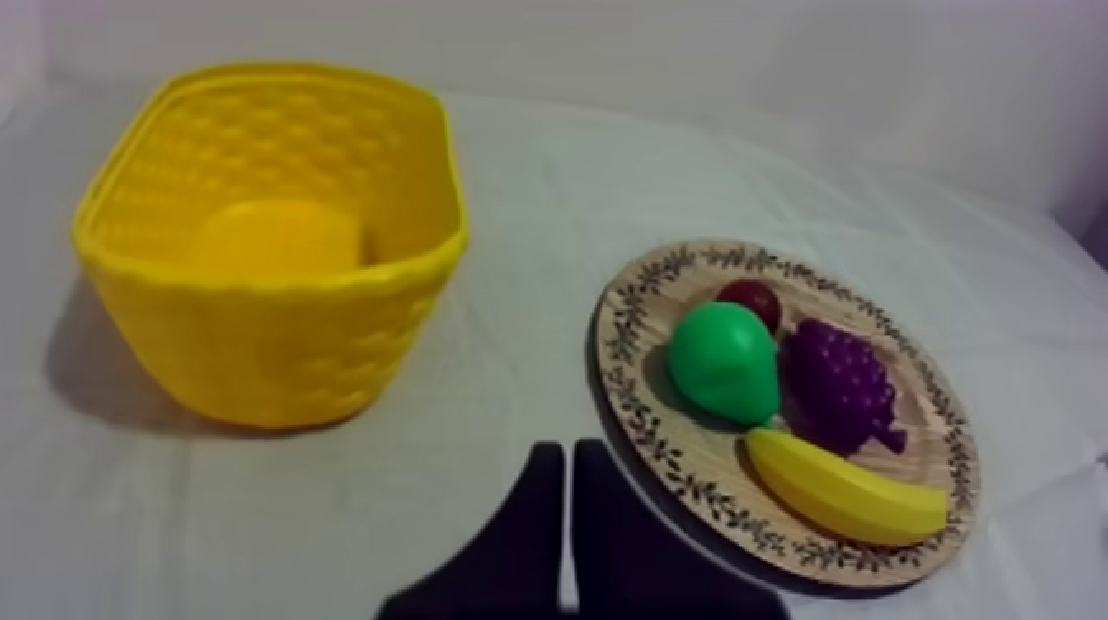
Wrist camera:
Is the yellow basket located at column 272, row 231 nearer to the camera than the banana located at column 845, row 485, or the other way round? banana
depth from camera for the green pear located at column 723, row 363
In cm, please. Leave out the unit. 36.5
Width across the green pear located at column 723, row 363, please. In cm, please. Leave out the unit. 6.7
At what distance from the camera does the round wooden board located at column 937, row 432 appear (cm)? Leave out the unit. 43.3
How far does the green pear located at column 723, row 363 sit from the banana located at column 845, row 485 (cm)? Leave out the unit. 10.3
